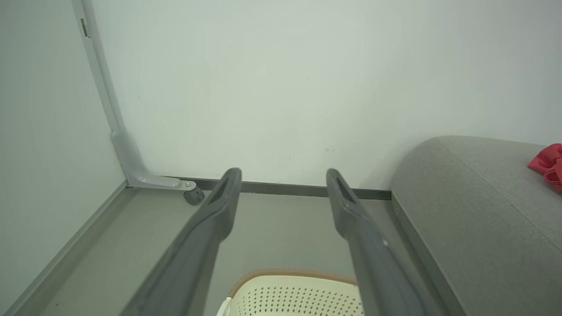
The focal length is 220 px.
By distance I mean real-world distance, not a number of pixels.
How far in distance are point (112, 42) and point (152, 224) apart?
520mm

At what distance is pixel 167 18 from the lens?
488 mm

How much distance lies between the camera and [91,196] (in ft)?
1.818

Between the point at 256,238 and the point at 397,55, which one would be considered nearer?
the point at 397,55

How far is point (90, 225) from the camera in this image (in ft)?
1.803

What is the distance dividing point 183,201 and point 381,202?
754mm

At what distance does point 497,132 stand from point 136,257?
1.197 m

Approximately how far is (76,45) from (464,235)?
38.95 inches

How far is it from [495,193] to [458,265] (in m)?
0.177

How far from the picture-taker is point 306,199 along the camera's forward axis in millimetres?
833

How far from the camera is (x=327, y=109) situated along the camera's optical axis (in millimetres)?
641

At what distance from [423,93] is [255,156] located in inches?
21.80

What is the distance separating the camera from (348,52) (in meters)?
0.543

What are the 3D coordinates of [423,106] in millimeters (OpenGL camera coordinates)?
(426, 188, -635)

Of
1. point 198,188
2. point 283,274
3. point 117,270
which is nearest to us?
point 283,274

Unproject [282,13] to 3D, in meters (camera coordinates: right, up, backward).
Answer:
(-0.002, 0.364, -0.489)

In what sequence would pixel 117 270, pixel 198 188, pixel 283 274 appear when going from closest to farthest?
pixel 283 274 < pixel 117 270 < pixel 198 188

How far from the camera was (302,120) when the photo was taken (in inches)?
26.03

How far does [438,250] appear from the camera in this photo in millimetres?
520

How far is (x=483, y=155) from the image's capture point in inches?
20.21

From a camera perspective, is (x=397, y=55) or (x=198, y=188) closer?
(x=397, y=55)

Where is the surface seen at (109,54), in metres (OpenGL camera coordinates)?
(-0.457, 0.300, -0.528)

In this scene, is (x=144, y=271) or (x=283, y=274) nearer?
(x=283, y=274)
